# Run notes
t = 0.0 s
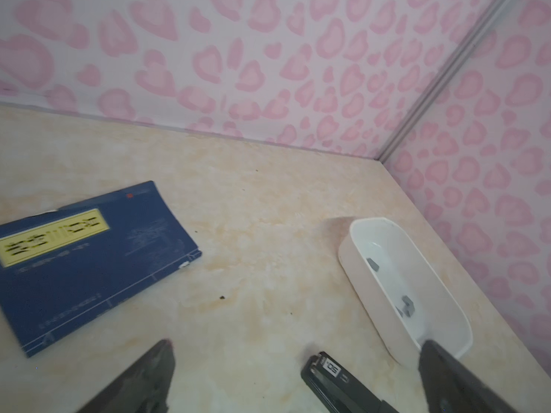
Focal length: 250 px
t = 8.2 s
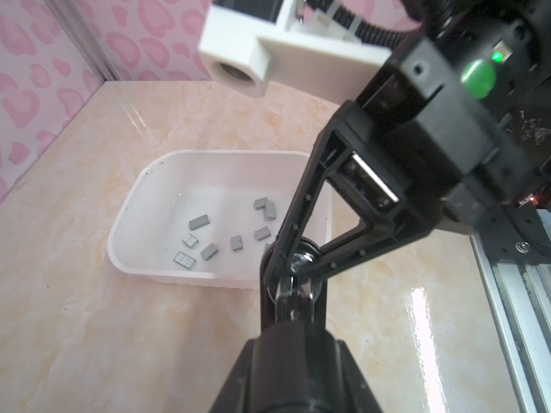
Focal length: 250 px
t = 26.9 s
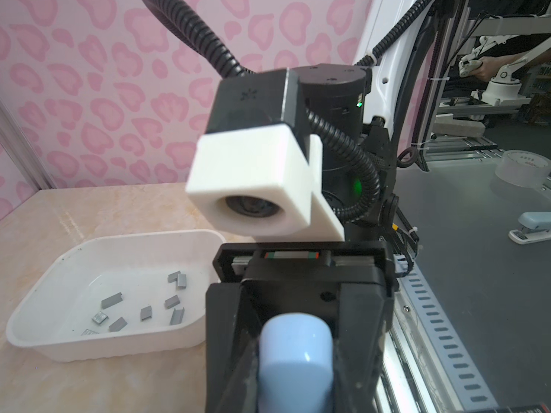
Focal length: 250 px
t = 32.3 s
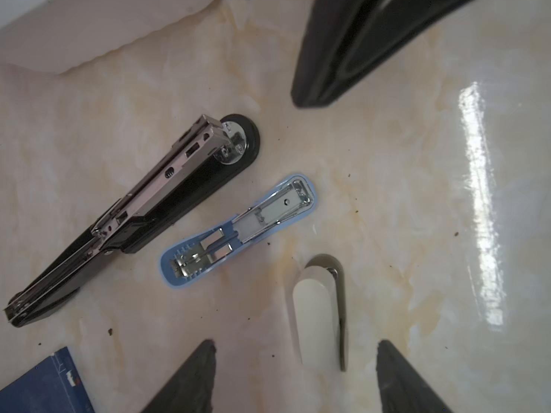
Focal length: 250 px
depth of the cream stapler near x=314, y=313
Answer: 5.4 inches
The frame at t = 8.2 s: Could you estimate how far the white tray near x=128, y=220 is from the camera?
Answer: 12.3 inches
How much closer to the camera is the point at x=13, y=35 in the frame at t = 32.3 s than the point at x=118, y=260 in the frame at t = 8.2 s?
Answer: 3.6 inches
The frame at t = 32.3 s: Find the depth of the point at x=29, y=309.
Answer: 9.6 inches
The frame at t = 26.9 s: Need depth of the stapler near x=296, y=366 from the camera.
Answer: 2.8 inches
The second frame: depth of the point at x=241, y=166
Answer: 13.8 inches
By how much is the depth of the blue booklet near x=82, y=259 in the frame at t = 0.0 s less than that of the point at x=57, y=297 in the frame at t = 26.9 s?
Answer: 2.9 inches
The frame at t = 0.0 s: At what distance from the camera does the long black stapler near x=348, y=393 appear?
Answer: 11.0 inches
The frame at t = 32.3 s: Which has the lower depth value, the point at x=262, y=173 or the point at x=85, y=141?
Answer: the point at x=262, y=173
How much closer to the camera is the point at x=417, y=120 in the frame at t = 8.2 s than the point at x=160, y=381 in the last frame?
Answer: 5.7 inches
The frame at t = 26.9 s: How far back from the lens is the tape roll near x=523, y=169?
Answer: 21.5 inches
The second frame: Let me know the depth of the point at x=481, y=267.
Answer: 10.8 inches
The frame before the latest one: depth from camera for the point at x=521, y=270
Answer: 14.8 inches
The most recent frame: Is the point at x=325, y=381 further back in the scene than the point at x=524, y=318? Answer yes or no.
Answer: yes
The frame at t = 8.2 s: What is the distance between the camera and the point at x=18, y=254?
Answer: 14.9 inches
